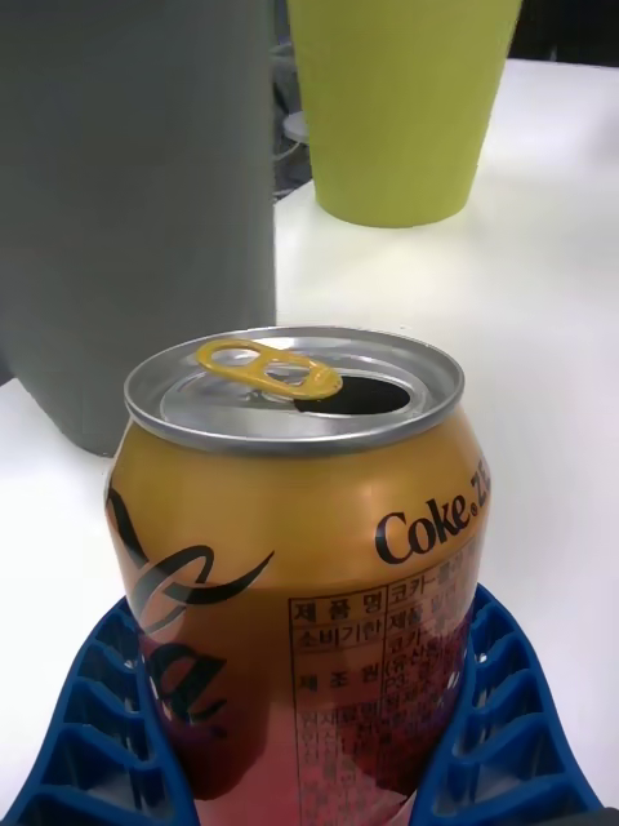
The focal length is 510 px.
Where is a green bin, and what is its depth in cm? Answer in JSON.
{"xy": [393, 111], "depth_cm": 40.3}
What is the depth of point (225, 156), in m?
0.205
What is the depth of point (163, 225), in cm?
20.6
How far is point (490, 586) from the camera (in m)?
0.246
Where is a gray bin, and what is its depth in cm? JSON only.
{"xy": [136, 208], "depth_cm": 19.4}
